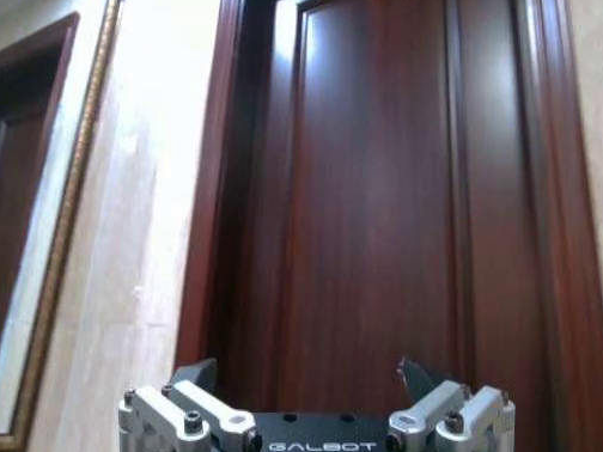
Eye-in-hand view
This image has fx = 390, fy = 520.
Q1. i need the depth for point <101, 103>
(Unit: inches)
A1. Maybe 45.3 inches.

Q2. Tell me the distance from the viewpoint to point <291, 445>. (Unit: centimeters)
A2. Roughly 12.3 centimeters from the viewpoint.

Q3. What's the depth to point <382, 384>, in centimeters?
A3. Roughly 78.3 centimeters.

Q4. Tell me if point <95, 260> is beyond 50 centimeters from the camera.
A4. yes

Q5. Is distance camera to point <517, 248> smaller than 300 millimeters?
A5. no

